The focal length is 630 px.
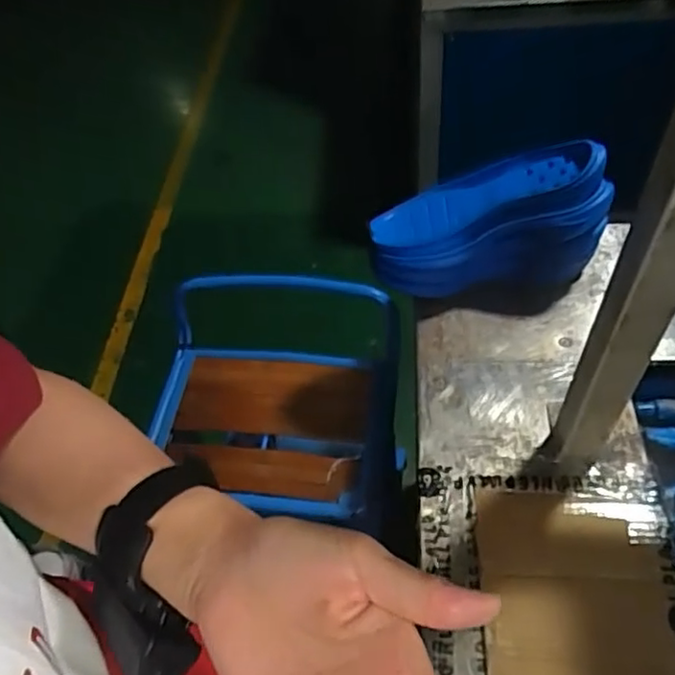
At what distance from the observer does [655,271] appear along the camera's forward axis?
17.14 inches

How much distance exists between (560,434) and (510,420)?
60mm

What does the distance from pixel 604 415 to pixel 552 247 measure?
8.96 inches

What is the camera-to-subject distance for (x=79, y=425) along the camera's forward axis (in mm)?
350

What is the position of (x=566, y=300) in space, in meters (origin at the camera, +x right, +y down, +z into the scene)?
(0.286, -0.046, 0.786)

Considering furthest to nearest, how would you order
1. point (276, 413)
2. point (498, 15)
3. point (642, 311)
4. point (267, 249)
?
point (267, 249)
point (498, 15)
point (276, 413)
point (642, 311)

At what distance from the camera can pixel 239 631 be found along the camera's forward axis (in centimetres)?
25.8

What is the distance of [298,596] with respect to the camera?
0.248 meters

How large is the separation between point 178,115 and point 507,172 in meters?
2.087

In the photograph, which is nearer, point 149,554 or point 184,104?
point 149,554

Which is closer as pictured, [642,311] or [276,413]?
[642,311]

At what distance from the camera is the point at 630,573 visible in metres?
0.575

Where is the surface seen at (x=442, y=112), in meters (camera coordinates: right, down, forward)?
(0.278, -0.595, 1.660)

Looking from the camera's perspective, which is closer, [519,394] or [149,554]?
[149,554]

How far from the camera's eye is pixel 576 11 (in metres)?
1.303

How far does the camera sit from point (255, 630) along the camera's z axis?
0.255m

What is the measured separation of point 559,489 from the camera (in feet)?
2.083

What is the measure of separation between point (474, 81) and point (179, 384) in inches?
40.83

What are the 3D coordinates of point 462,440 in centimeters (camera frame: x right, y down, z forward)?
(13.7, 11.2, 68.5)

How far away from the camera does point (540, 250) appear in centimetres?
73.7

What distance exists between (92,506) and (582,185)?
59.9cm

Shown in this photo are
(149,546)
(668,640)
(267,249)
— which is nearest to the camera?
(149,546)

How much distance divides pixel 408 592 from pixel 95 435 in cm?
19.8
